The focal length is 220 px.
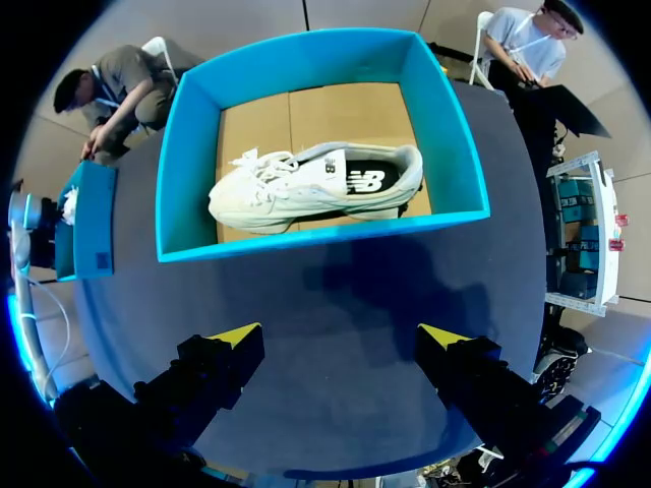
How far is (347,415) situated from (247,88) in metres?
0.637

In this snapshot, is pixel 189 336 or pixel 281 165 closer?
pixel 281 165

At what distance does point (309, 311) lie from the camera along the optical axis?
1.058 feet

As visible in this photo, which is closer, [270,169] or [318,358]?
[270,169]

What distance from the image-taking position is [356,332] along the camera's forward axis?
0.323m

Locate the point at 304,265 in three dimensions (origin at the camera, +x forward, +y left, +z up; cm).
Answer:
(32.2, 5.4, -2.4)

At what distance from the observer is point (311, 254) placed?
32.1 cm

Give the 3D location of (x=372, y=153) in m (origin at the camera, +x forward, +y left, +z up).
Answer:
(0.237, -0.039, 0.117)

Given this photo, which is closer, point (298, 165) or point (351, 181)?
point (298, 165)

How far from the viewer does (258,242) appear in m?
0.181

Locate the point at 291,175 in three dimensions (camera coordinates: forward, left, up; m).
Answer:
(0.226, 0.055, 0.084)

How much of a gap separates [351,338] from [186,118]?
436 millimetres

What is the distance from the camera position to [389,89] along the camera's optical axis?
0.314 meters

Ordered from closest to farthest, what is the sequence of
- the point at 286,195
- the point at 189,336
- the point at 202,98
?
the point at 286,195
the point at 202,98
the point at 189,336

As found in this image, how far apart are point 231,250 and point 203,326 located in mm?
247

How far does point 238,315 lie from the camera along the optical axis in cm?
32.3

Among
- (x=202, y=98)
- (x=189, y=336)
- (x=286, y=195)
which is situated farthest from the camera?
(x=189, y=336)

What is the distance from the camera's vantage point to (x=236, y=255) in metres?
0.315

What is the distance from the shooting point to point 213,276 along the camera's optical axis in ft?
1.059

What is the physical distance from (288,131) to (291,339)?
13.64 inches

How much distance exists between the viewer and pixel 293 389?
0.324 meters

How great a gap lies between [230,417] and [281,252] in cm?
40.7

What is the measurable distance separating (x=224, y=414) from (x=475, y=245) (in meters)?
0.628
